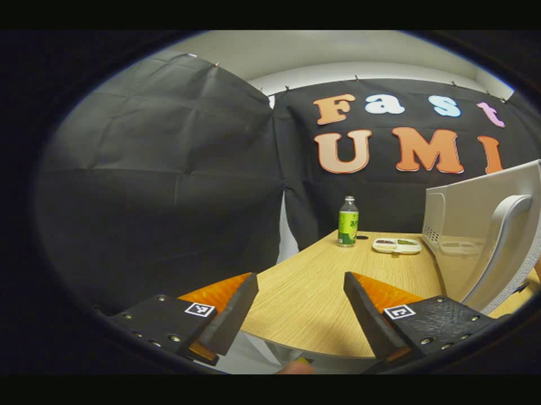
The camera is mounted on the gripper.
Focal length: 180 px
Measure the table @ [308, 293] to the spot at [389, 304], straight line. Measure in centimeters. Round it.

~26 cm.

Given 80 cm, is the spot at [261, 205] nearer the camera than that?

No.

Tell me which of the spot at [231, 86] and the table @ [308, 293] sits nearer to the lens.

The table @ [308, 293].

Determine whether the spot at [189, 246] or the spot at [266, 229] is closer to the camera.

The spot at [189, 246].

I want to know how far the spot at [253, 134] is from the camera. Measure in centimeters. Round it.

~104 cm.

